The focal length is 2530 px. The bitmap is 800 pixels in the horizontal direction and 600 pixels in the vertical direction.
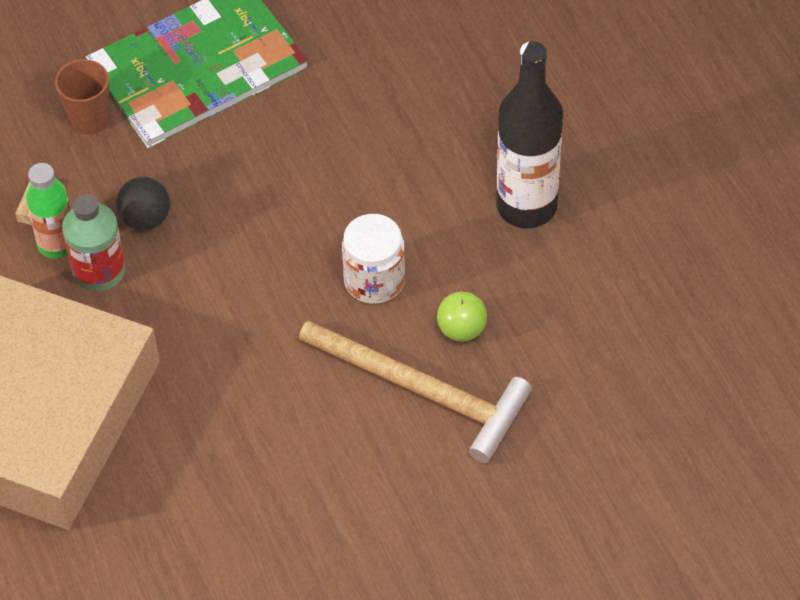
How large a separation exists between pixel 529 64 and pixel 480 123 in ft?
1.08

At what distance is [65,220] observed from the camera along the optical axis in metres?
3.03

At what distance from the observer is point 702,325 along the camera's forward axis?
3.05m

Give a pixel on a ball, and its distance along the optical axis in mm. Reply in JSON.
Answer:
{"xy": [143, 203], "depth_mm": 3089}

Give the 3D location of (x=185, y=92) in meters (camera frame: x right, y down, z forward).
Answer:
(-0.275, -0.266, 3.239)

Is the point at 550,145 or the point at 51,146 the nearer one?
the point at 550,145

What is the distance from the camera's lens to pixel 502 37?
10.823ft

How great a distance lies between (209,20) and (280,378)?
0.55m

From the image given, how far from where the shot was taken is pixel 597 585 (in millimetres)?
2862

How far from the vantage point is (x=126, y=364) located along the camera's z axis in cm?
294.3

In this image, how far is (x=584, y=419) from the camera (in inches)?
117.37

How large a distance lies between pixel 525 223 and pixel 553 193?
0.06 meters

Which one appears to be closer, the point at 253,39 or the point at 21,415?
the point at 21,415

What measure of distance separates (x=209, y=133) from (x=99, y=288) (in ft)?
0.88

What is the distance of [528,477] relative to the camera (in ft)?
9.64

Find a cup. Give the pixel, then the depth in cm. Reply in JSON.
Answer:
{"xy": [84, 94], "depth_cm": 322.9}

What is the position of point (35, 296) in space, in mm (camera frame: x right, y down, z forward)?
(-432, -4, 2997)

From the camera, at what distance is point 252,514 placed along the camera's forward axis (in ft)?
9.58

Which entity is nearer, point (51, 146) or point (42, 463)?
point (42, 463)
